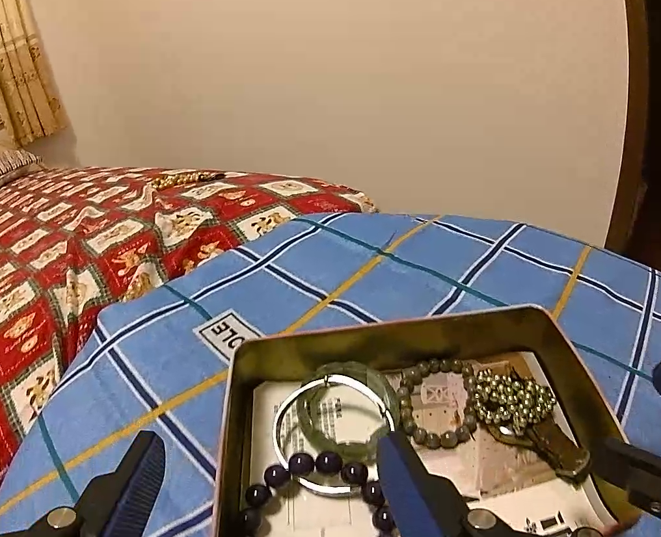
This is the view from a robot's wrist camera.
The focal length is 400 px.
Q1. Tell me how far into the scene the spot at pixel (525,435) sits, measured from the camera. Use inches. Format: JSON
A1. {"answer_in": 7.6}

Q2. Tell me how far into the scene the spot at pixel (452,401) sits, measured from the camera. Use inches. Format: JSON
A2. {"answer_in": 9.2}

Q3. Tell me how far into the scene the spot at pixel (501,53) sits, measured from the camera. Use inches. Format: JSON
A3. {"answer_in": 39.3}

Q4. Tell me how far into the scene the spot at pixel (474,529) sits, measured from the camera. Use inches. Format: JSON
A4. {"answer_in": 2.6}

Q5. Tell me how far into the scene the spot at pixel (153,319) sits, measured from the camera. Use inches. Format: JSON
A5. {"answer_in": 11.5}

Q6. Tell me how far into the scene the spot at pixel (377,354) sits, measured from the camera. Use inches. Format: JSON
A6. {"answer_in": 9.7}

